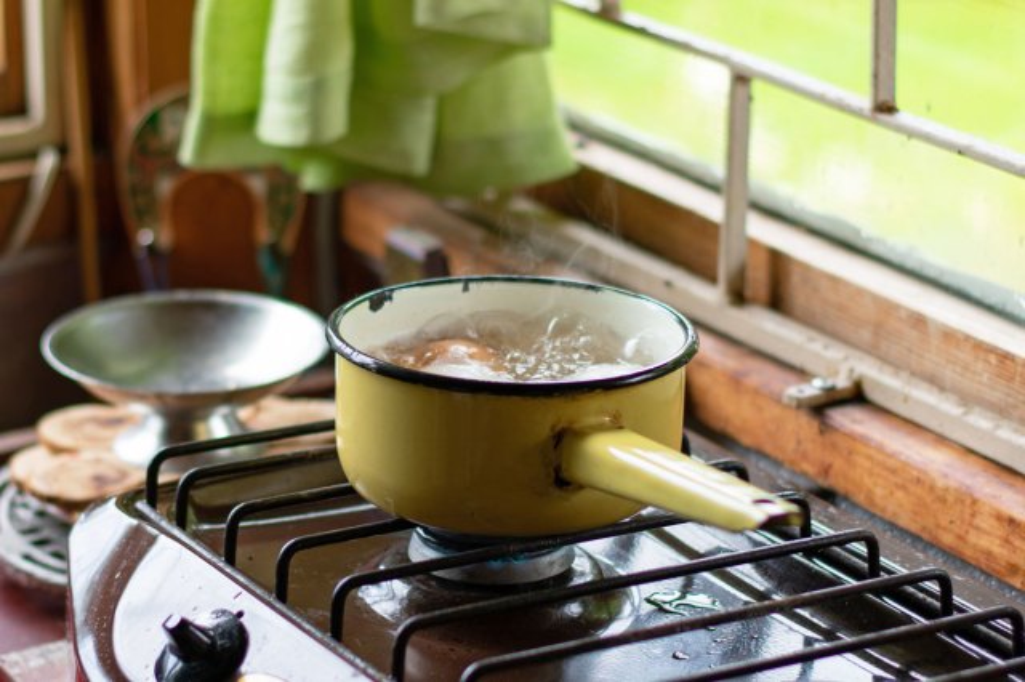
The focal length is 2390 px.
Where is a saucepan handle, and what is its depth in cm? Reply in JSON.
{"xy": [667, 481], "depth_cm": 102.9}
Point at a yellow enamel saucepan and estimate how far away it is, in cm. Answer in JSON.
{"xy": [526, 421], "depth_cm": 107.6}
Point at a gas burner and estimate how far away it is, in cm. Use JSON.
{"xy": [492, 567], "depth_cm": 116.4}
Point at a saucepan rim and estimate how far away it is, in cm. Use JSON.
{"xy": [506, 388], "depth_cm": 107.1}
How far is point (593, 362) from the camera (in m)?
1.173
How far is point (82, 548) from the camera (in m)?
1.205
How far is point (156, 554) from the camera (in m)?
1.174
